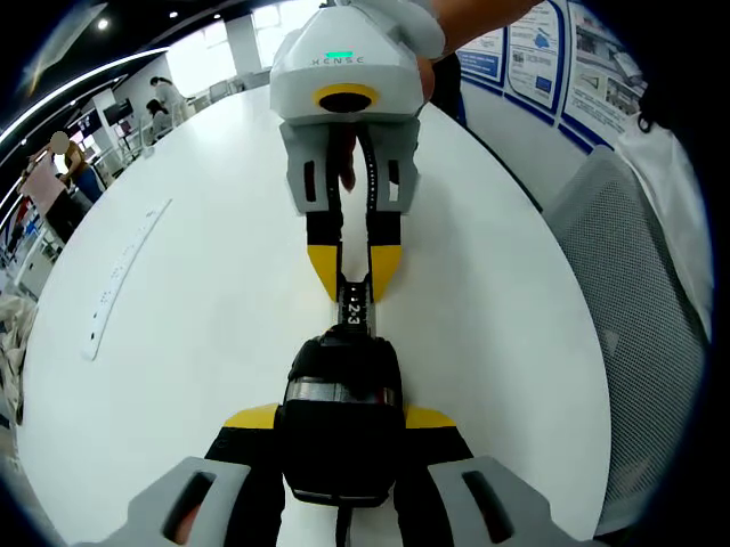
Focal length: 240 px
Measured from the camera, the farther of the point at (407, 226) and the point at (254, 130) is the point at (254, 130).
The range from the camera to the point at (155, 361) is seven inches.
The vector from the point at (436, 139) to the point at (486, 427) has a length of eighteen inches.
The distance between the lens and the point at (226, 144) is eighteen inches.
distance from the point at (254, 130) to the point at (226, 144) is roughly three inches
